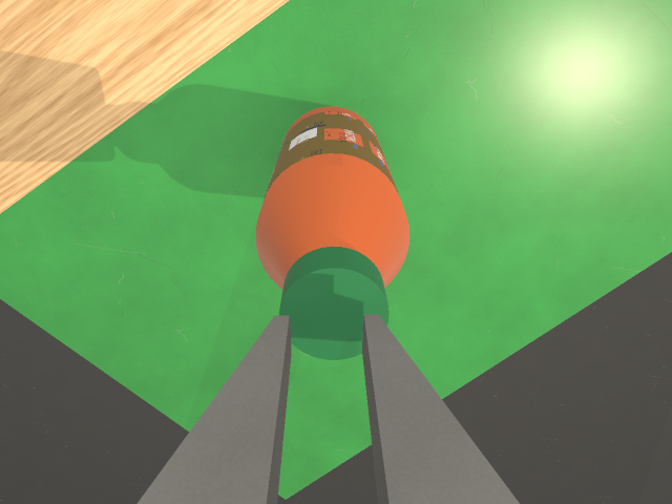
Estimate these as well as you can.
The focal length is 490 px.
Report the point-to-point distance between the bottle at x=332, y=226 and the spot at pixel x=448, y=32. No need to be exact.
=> 157 millimetres
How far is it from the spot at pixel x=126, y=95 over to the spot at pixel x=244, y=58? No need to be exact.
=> 66 millimetres
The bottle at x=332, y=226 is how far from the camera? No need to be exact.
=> 150 millimetres
